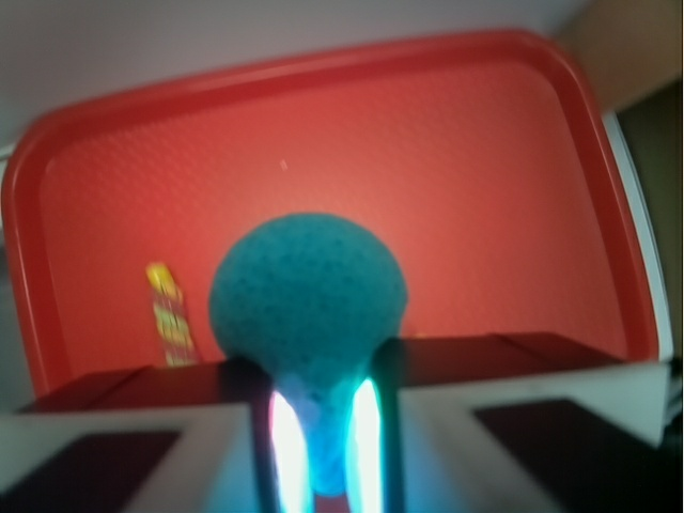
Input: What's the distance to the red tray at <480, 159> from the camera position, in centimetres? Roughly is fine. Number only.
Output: 24
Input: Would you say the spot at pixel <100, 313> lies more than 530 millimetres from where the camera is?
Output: no
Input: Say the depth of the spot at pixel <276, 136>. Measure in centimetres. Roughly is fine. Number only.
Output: 23
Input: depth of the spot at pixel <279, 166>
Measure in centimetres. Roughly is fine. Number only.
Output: 23
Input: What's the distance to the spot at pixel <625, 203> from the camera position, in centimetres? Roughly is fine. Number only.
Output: 23
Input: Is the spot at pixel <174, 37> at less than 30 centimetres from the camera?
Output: yes
